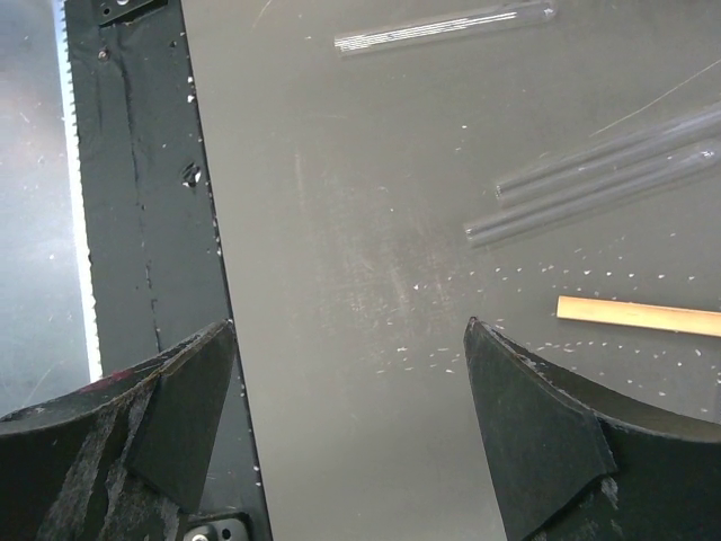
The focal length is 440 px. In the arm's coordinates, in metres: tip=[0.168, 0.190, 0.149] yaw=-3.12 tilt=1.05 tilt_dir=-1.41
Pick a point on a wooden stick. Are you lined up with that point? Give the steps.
Wooden stick: at (665, 318)
Spot straight below the gripper: (405, 340)
Error right in the image ≈ 0.143 m
Error up in the image ≈ 0.011 m
Image right, in the arm's axes = (cos(yaw), sin(yaw)) = (cos(-3.12), sin(-3.12)) = (-1.000, -0.022)
Image up, in the arm's axes = (-sin(yaw), cos(yaw)) = (0.022, -1.000)
Move = error right × image right + error up × image up = 0.143 × (-1.000, -0.022) + 0.011 × (0.022, -1.000) = (-0.143, -0.014) m
Goal = tip + move = (0.168, 0.190) + (-0.143, -0.014) = (0.025, 0.176) m
Distance to move = √((-0.143)² + (-0.014)²) = 0.144 m
Lined up (within 0.02 m)? 0.144 ≥ 0.02, so no
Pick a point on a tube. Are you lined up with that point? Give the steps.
Tube: at (466, 27)
Spot straight below the gripper: (405, 340)
Error right in the image ≈ 0.047 m
Error up in the image ≈ 0.213 m
Image right, in the arm's axes = (cos(yaw), sin(yaw)) = (cos(-3.12), sin(-3.12)) = (-1.000, -0.022)
Image up, in the arm's axes = (-sin(yaw), cos(yaw)) = (0.022, -1.000)
Move = error right × image right + error up × image up = 0.047 × (-1.000, -0.022) + 0.213 × (0.022, -1.000) = (-0.042, -0.214) m
Goal = tip + move = (0.168, 0.190) + (-0.042, -0.214) = (0.126, -0.024) m
Distance to move = √((-0.042)² + (-0.214)²) = 0.218 m
Lined up (within 0.02 m)? 0.218 ≥ 0.02, so no
